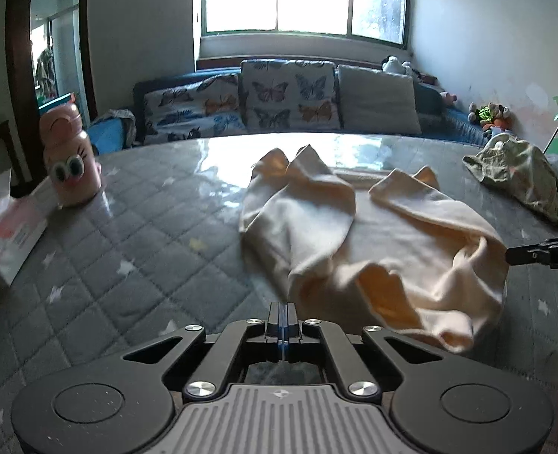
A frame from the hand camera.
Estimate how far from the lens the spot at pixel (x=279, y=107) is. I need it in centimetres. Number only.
165.9
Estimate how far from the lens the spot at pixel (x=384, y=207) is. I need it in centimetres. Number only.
35.0
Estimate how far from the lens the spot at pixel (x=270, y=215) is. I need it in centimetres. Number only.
29.4
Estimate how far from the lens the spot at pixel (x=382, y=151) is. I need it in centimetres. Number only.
52.1
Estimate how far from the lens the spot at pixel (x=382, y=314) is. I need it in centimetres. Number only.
18.2
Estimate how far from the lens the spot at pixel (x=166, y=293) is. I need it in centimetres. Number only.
22.8
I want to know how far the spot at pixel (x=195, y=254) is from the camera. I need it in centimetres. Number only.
27.1
